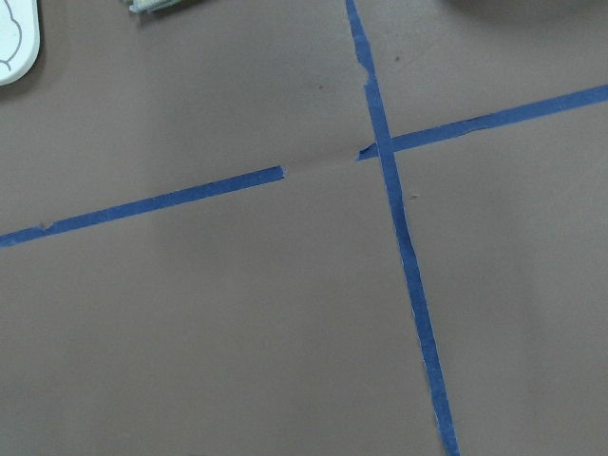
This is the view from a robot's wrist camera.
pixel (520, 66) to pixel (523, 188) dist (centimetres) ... 8.0
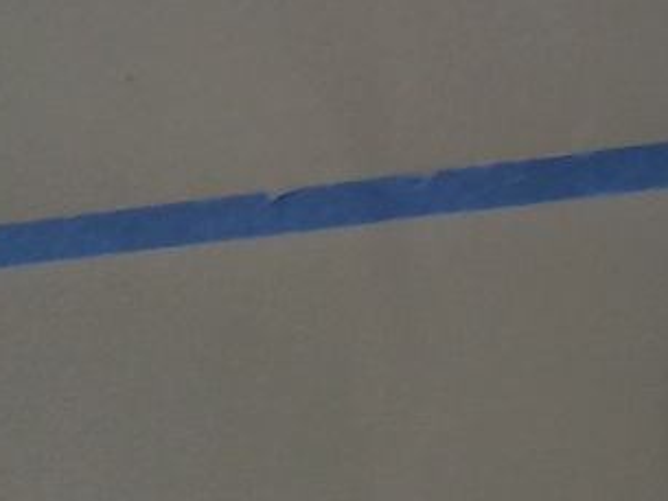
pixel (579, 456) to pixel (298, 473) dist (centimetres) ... 6.1
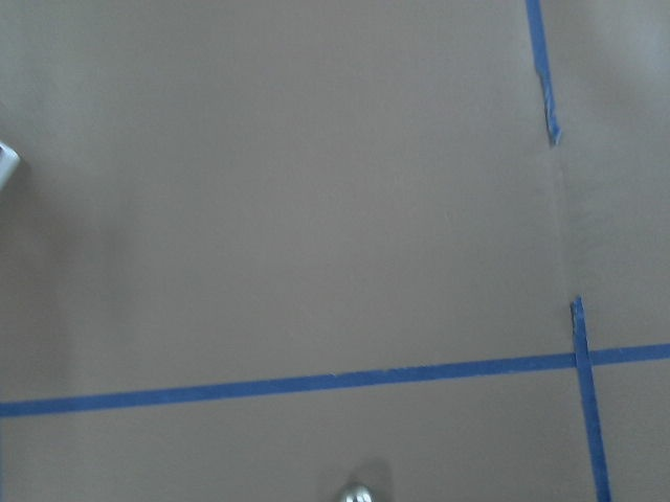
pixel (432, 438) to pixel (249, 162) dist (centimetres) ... 23.8
